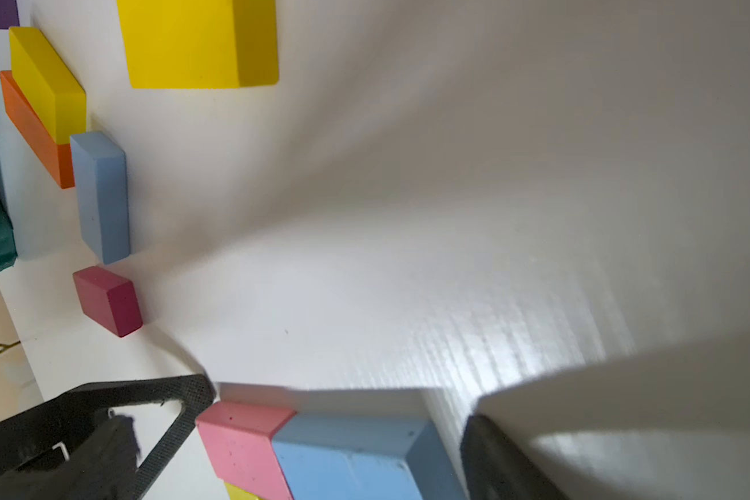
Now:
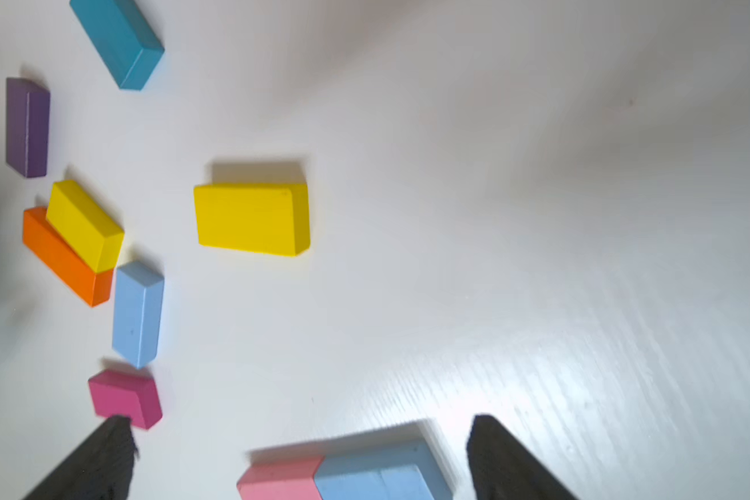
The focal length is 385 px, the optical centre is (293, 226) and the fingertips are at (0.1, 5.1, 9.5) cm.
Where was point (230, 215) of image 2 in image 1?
[158, 25]
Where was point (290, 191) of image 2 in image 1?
out of view
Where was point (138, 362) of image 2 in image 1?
[102, 257]
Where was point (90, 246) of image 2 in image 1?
[46, 109]
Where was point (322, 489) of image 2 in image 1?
[281, 457]
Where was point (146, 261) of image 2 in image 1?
[105, 129]
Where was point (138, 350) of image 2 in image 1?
[99, 242]
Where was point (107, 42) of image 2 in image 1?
out of view
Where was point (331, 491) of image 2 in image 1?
[291, 462]
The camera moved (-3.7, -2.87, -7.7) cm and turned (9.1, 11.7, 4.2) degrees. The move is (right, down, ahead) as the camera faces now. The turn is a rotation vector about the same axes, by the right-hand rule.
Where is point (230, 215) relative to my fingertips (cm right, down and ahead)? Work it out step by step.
Match in image 1: (158, 25)
Lens distortion: small
Corrected for the turn = (158, 25) rotated by (-9.1, -11.7, -4.2) degrees = (61, 95)
Parallax in x = 61 - 230 = -169 px
Pixels from centre = 61 - 293 = -232 px
Depth = (focal length · move right - pixels from centre · move ahead) / parallax = (385 · (-3.7) - (-232) · (-7.7)) / (-169) = (-1424.5 - 1786.4) / (-169) = -3210.9 / (-169) = 19.0 cm
Right of the camera = (x - centre x) · depth / focal length = (230 - 293) · 19.0 / 385 = -3.1 cm
Down from the camera = (y - centre y) · depth / focal length = (215 - 226) · 19.0 / 385 = -0.5 cm
From the fingertips = (right, down, depth) - fingertips = (-3.1, -0.5, 19.0) - (0.1, 5.1, 9.5) = (-3.2, -5.6, 9.5) cm
Would the fingertips close on that exact spot? no
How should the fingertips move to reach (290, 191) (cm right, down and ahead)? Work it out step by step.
Match in image 1: out of view, so can't triangulate
Depth ≈ 17.1 cm
Right of the camera ≈ -0.1 cm
Down from the camera ≈ -1.4 cm
From the fingertips = (right, down, depth) - fingertips = (-0.1, -1.4, 17.1) - (0.1, 5.1, 9.5) = (-0.2, -6.5, 7.6) cm
Would the fingertips close on that exact spot? no
